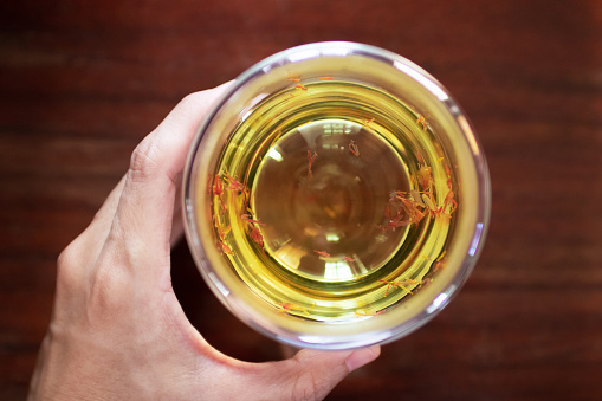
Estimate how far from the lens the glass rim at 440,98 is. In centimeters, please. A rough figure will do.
21
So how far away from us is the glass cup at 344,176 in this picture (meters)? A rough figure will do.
0.23
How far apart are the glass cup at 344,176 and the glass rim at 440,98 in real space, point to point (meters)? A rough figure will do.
0.04
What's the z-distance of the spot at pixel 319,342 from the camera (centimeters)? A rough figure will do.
20
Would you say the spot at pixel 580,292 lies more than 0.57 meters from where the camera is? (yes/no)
no
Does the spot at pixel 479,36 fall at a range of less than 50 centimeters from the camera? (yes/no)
yes
